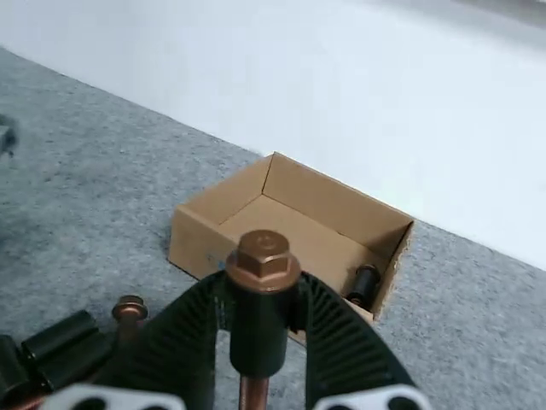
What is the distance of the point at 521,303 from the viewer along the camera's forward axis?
1.199ft

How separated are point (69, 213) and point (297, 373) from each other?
0.710 feet

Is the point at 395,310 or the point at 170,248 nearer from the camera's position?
the point at 170,248

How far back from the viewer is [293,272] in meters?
0.11

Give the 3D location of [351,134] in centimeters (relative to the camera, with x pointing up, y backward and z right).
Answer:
(8.2, -44.4, 7.8)

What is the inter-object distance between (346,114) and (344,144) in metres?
0.04

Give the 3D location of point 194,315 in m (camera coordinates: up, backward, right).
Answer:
(-0.028, -0.098, -0.023)

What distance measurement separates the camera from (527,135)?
382mm

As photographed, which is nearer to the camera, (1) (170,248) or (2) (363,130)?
(1) (170,248)

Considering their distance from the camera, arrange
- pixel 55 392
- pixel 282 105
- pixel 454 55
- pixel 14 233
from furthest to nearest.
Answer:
pixel 282 105 > pixel 454 55 > pixel 14 233 > pixel 55 392

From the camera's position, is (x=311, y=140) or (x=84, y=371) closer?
(x=84, y=371)

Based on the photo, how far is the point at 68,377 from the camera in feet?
0.64

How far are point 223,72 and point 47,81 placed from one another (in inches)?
9.82

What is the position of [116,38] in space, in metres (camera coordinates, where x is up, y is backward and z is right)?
(0.216, -0.498, -0.215)

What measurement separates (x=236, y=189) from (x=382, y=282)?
0.15 meters

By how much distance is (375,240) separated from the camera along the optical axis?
14.47 inches

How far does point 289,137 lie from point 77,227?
26.0cm

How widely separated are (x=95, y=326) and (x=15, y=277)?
2.89 inches

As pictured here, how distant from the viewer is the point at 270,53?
0.44m

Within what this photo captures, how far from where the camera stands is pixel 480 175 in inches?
16.29

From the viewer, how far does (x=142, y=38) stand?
485 millimetres

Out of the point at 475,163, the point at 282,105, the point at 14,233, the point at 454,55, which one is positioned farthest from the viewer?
the point at 282,105

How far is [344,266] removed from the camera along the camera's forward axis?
1.115ft
